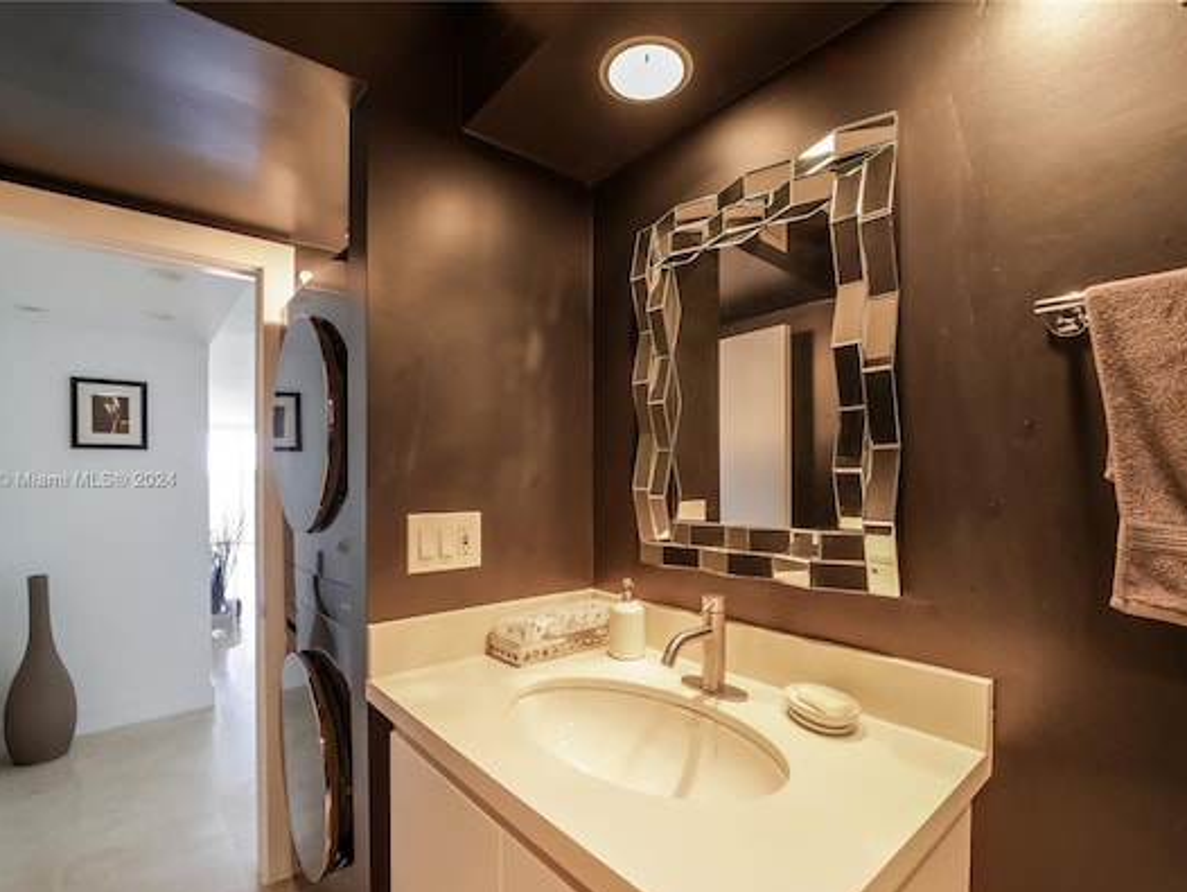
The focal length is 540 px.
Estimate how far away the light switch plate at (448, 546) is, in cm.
123.7
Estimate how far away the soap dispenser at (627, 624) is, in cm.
122.7
